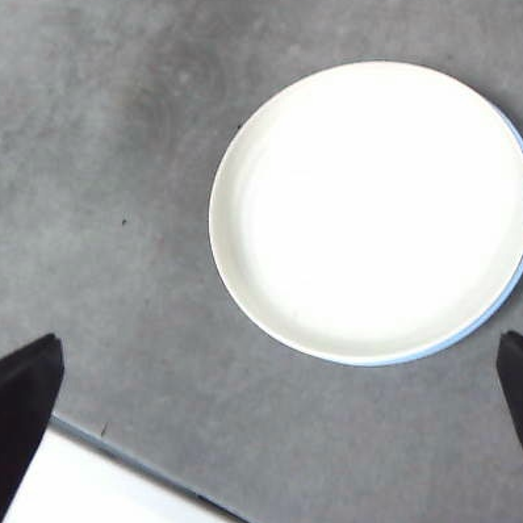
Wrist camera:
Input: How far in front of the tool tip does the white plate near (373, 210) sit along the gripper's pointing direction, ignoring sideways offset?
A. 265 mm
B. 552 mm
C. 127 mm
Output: A.
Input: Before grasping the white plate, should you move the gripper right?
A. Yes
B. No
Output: A.
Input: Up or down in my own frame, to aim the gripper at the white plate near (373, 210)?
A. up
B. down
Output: B.
